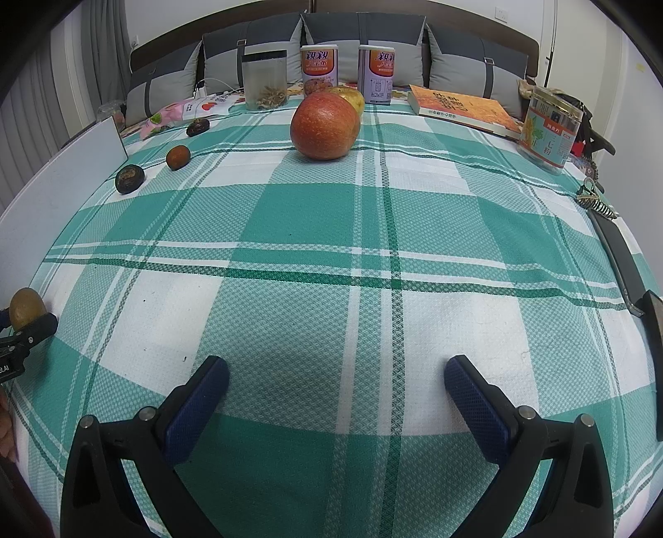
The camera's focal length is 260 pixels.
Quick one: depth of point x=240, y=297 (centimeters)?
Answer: 13
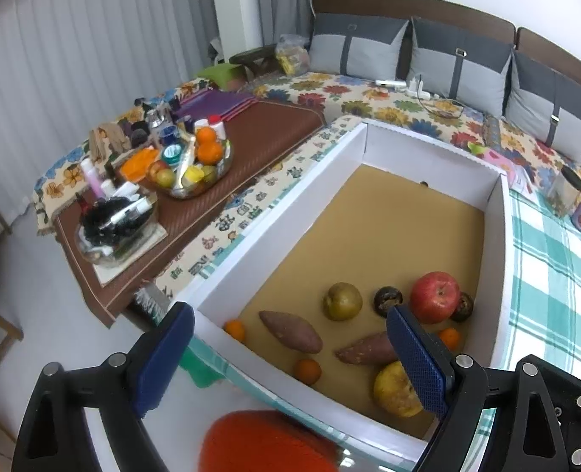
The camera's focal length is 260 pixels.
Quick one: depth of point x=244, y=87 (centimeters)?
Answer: 122
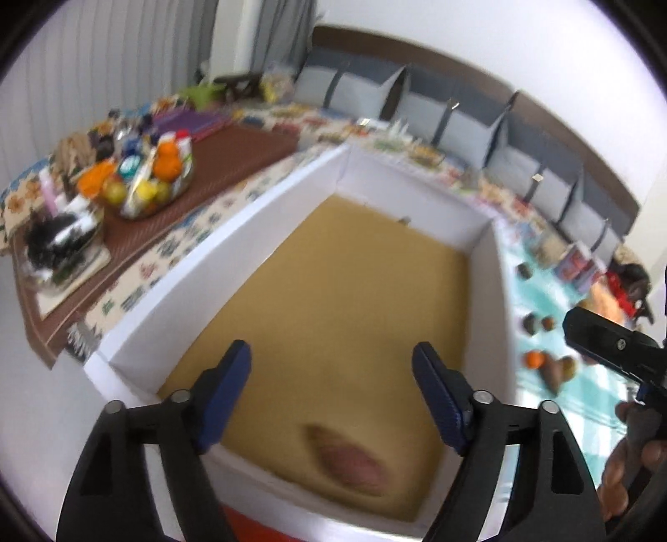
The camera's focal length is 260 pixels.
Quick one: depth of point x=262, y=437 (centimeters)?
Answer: 20
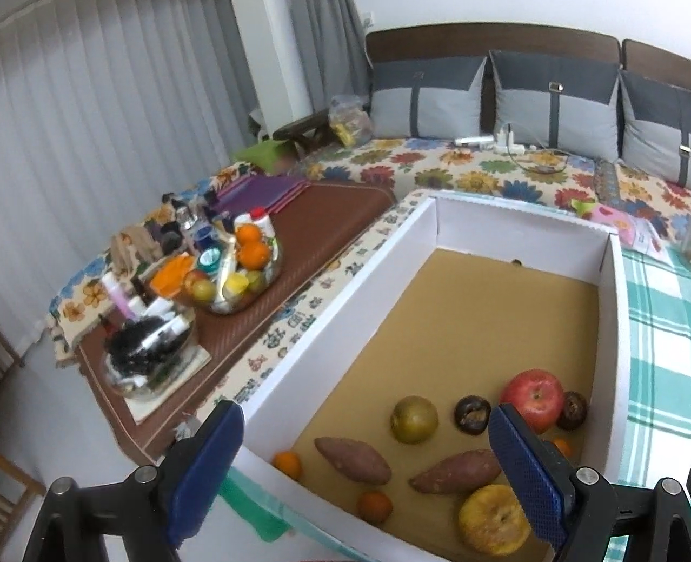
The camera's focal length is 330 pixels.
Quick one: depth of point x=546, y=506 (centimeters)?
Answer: 6
